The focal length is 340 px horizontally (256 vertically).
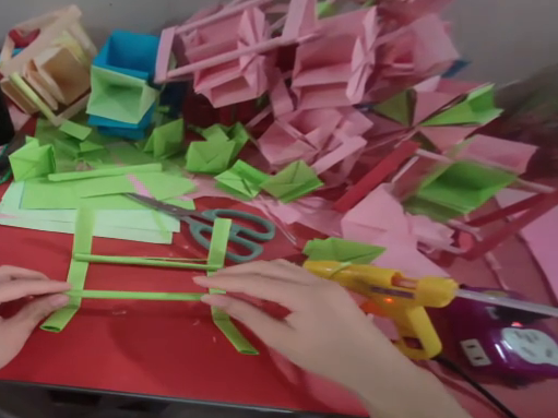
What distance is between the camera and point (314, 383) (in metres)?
0.309

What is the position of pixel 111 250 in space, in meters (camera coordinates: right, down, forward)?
(-0.154, 0.051, 0.327)

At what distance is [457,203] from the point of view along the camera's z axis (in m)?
0.503

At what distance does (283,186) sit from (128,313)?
10.76 inches

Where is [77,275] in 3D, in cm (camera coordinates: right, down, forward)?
(-17.8, 8.0, 29.2)

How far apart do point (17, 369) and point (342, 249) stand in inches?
13.19

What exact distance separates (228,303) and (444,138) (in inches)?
15.29

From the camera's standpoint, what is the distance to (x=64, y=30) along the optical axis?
409 mm

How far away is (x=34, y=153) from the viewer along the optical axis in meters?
0.358

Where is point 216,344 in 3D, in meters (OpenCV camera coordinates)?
(-0.043, 0.154, 0.298)

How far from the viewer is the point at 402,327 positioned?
0.360 metres

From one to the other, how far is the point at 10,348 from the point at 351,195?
0.419 metres

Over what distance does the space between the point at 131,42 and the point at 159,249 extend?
1.093 feet

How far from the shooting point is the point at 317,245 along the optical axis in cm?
41.8

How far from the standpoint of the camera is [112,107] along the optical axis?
43.4 cm

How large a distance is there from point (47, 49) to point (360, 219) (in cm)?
46.5

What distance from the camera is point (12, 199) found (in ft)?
1.096

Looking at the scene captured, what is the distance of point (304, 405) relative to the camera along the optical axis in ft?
0.978
